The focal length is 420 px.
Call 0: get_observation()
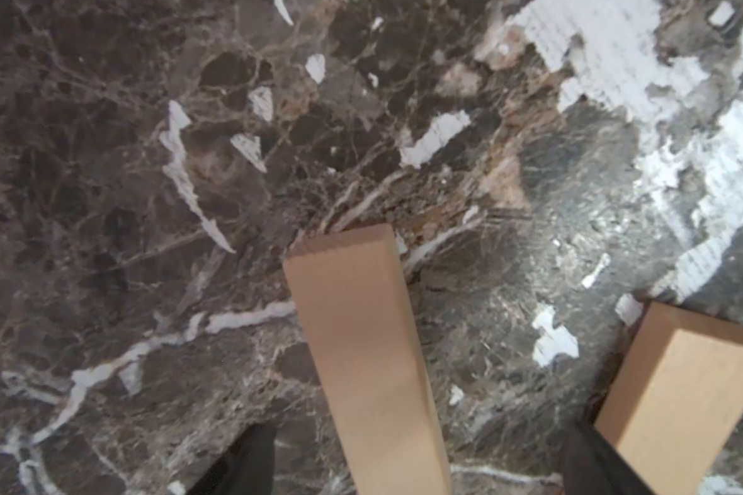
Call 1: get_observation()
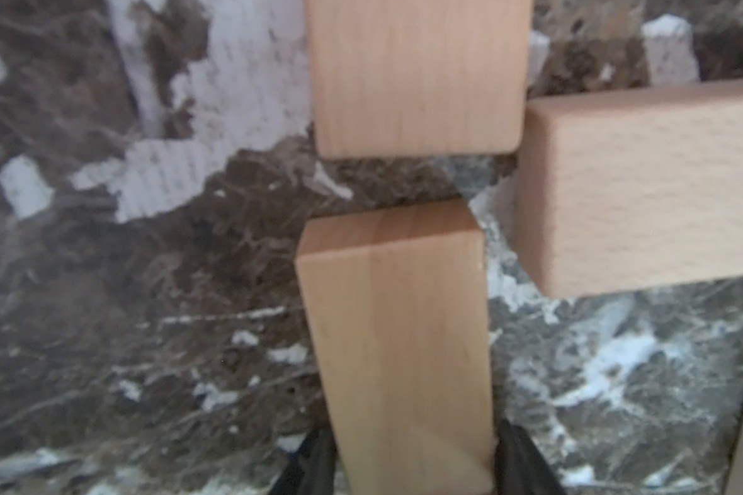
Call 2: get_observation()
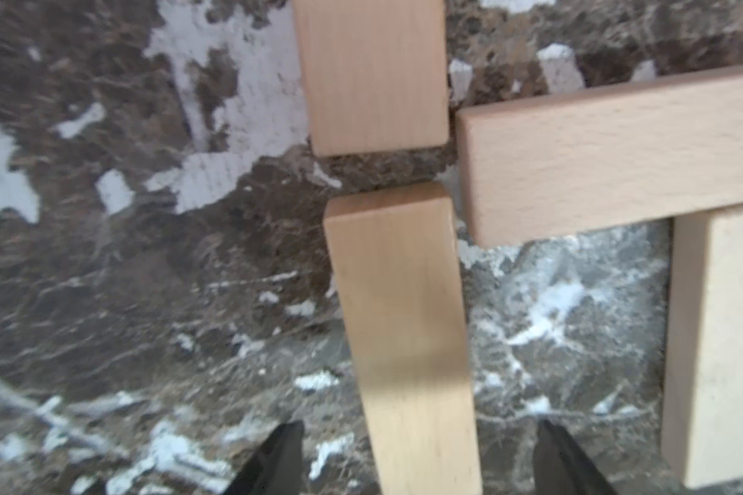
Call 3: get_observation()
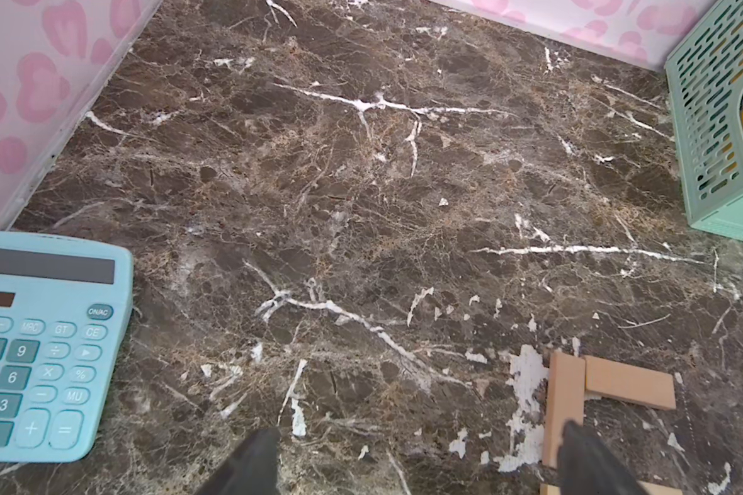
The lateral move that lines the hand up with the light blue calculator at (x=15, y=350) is twenty-nine centimetres left.
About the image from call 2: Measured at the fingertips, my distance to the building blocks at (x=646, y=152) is eight centimetres.
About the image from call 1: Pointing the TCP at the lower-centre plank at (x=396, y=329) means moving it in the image up.
